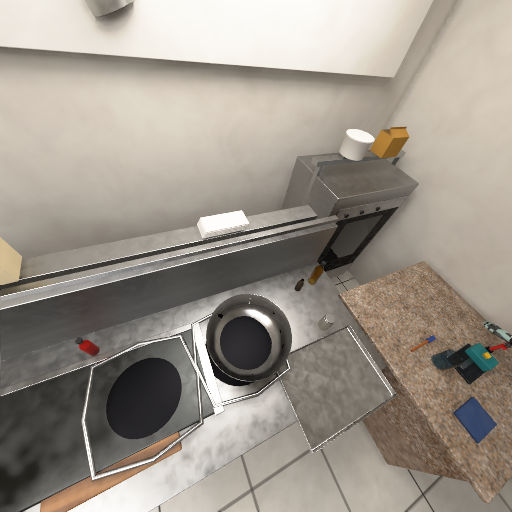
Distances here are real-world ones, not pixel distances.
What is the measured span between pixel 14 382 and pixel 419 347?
237.6 cm

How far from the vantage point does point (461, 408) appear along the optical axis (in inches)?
50.85

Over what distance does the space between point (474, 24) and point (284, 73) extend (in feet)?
4.261

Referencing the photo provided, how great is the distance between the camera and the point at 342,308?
1.651m

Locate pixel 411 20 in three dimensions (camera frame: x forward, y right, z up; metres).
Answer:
(1.374, 0.979, 1.483)

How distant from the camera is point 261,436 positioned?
44.02 inches

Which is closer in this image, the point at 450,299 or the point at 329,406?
the point at 329,406

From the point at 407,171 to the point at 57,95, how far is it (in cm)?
252.9

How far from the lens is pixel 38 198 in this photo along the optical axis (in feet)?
4.412

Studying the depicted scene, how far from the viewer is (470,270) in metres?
1.754

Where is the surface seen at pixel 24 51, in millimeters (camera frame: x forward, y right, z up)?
(910, -965, 853)

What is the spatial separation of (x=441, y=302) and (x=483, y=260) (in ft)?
1.400

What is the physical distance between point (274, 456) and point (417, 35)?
327.0cm

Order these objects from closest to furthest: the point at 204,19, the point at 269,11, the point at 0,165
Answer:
the point at 204,19 → the point at 269,11 → the point at 0,165

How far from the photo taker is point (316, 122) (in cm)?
173.5

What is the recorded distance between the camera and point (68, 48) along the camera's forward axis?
90.7 centimetres

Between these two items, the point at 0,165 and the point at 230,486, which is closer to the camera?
the point at 0,165

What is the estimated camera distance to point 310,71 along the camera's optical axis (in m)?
1.427

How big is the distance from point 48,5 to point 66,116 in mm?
422

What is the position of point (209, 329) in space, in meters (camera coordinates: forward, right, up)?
(1.276, -0.272, -0.430)

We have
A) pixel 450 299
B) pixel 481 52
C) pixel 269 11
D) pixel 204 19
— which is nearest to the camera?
pixel 204 19

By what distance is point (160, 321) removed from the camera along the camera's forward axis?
54.94 inches

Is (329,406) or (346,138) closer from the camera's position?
(329,406)
